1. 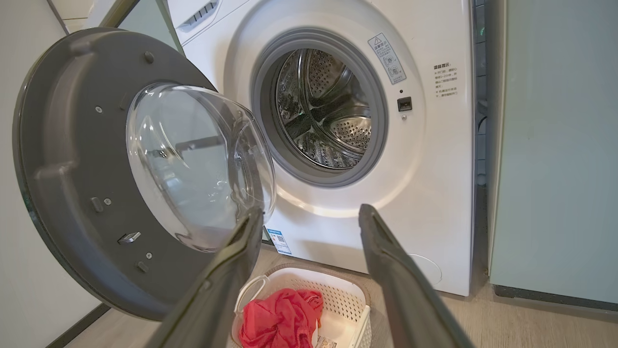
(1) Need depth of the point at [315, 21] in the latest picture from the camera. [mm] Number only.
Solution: 404
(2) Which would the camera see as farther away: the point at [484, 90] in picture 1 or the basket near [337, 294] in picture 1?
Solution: basket near [337, 294] in picture 1
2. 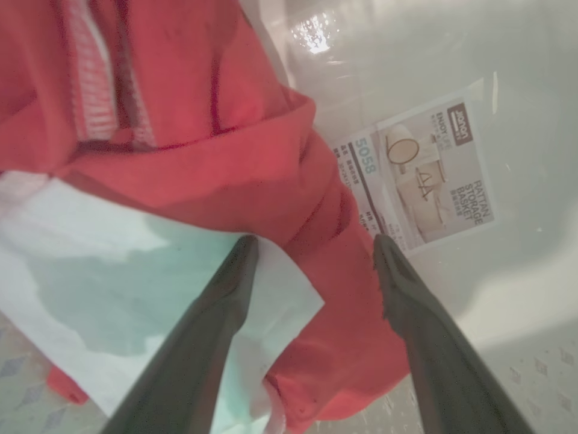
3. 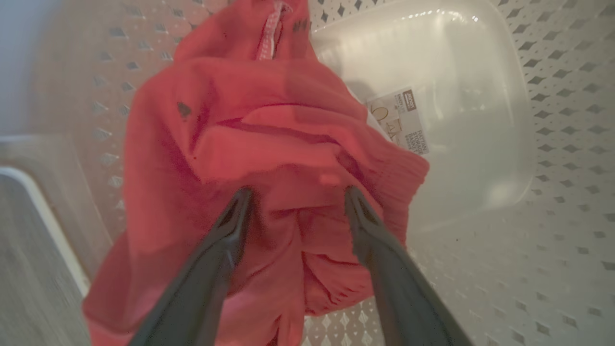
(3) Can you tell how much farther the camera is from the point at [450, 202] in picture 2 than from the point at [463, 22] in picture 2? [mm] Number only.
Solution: 25
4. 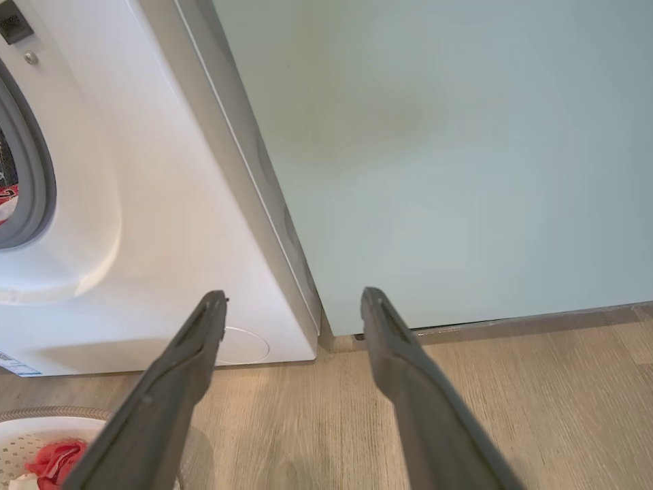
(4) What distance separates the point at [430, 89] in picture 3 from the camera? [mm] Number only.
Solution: 200
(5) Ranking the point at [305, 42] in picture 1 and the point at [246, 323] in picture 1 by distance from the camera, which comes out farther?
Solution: point at [246, 323] in picture 1
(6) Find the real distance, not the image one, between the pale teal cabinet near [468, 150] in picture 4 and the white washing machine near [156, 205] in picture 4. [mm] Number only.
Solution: 255
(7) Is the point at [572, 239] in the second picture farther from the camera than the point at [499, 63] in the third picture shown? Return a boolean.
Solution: false
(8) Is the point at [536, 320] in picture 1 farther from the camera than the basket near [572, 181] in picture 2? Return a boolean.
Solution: true
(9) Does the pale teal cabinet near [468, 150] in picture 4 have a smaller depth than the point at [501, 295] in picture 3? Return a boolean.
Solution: false
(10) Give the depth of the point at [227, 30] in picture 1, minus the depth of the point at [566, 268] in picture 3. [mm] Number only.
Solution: 361
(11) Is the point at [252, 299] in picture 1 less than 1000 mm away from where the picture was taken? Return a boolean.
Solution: true
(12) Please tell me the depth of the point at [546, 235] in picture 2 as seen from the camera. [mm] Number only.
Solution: 131
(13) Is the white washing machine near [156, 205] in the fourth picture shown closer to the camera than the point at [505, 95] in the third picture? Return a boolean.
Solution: false
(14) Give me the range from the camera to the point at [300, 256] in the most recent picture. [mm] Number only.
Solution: 370
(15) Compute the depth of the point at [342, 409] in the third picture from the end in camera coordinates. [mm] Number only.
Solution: 145
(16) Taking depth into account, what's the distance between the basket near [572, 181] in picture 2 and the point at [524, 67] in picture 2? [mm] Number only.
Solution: 57
